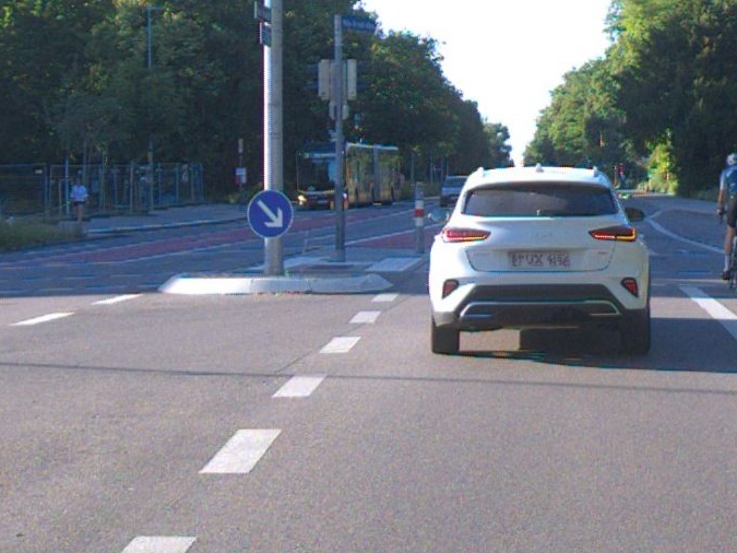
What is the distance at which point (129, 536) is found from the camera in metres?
7.34

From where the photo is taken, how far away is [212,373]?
1330 centimetres

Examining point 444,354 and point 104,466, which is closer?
point 104,466

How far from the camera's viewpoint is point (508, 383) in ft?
40.6

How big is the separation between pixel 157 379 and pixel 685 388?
3.77m

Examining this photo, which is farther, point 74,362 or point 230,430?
point 74,362

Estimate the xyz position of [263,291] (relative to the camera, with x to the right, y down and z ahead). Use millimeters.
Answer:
(-1264, 167, 21965)

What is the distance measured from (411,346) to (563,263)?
84.1 inches

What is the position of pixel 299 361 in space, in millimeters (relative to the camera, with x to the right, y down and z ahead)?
(-530, 626, 14072)

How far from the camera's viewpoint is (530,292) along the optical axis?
1334cm

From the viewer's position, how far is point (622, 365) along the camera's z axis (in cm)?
1335

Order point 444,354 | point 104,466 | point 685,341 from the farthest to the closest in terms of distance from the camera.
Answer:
point 685,341
point 444,354
point 104,466

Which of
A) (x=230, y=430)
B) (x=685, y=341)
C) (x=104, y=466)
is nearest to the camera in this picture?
(x=104, y=466)

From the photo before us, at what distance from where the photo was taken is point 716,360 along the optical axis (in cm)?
1364

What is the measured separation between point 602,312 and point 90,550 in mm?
6875

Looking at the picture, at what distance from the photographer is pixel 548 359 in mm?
13756

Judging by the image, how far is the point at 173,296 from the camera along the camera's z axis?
854 inches

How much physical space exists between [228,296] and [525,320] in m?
8.10

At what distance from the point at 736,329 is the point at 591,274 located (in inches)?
125

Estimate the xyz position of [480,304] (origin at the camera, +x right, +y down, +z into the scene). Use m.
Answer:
(0.85, 0.20, 13.40)

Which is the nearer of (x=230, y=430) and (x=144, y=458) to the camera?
(x=144, y=458)

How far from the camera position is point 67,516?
25.7 feet

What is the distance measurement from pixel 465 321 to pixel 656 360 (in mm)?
1560
